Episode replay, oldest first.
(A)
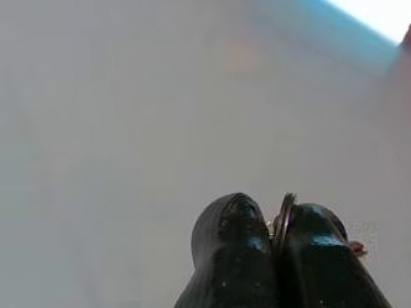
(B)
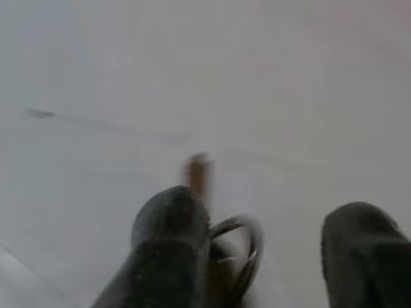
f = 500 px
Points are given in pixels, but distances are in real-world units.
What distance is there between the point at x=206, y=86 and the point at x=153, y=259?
8.8 cm
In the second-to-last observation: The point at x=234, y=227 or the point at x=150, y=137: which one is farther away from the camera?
The point at x=150, y=137
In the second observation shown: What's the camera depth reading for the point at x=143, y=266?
7.7 cm
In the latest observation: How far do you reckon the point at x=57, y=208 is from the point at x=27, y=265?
1.4 cm
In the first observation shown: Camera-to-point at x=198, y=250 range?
8.4 cm
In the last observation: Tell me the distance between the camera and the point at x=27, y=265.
9.3 cm
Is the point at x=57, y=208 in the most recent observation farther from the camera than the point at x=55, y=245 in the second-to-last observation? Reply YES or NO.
NO
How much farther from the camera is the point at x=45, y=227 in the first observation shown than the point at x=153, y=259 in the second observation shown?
8.2 cm
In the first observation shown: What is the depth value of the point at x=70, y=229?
16.4 cm
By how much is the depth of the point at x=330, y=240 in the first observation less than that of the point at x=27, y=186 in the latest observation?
2.6 cm
